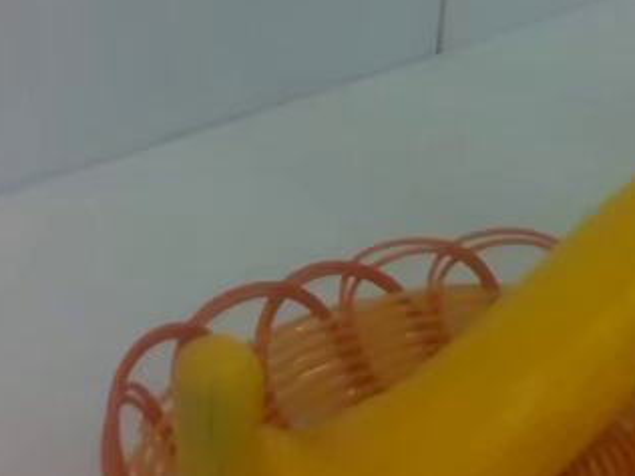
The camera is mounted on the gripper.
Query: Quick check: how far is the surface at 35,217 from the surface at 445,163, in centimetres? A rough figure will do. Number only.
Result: 17
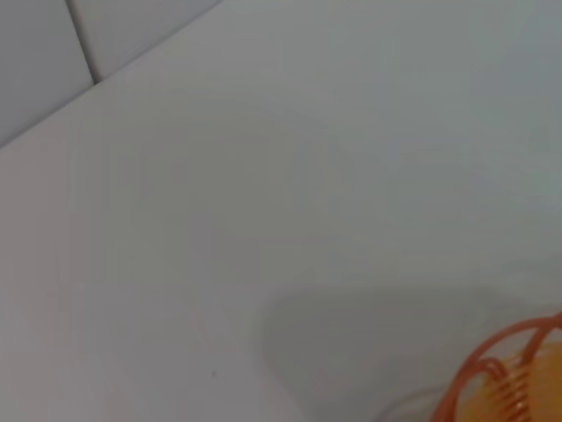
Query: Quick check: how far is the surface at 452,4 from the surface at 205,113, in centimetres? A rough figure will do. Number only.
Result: 16
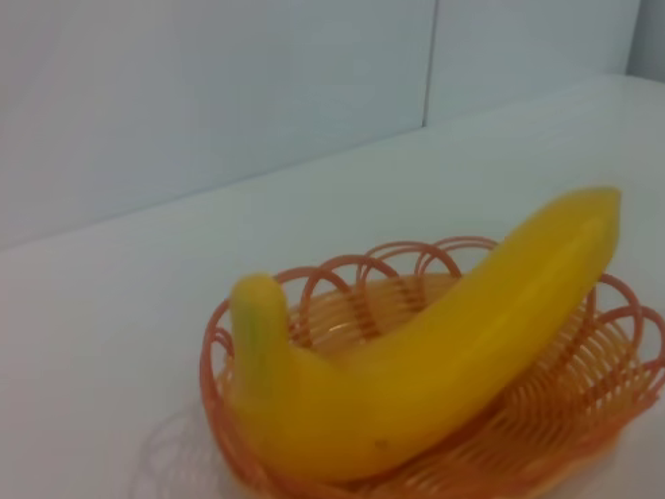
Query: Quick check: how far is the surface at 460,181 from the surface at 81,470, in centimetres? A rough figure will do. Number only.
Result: 34
